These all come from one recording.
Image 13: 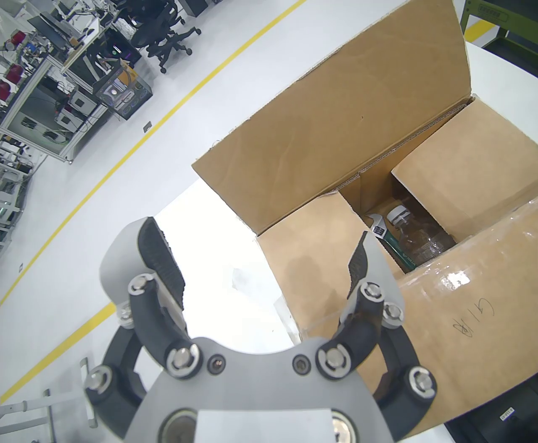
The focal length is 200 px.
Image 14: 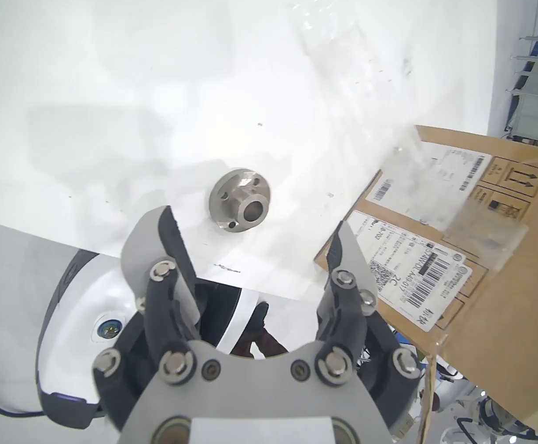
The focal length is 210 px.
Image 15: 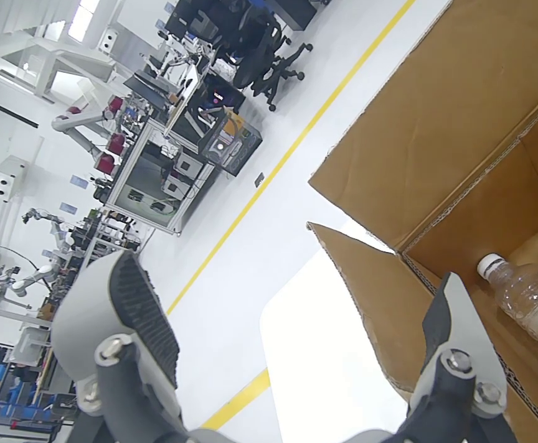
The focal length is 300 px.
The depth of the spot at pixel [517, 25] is 0.8 ft.
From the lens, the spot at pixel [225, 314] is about 6.8 ft away.
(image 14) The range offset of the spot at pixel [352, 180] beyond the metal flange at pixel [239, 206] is 0.4 ft.
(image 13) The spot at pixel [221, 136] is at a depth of 5.2 ft.
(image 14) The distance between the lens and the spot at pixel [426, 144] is 0.9 ft.
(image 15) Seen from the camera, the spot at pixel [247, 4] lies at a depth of 9.3 ft.
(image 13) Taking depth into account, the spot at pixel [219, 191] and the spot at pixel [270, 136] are 0.3 ft apart.
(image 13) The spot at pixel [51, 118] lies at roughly 7.9 ft from the camera.
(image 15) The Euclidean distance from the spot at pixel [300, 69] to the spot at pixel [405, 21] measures 3.9 ft.
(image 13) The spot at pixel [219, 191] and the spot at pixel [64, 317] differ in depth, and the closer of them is the spot at pixel [219, 191].
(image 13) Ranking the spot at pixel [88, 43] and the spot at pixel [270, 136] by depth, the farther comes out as the spot at pixel [88, 43].
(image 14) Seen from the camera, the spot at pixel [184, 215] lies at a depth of 0.5 ft.
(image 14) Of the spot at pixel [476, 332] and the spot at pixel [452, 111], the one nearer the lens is the spot at pixel [476, 332].
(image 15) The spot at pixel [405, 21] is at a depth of 6.3 ft.
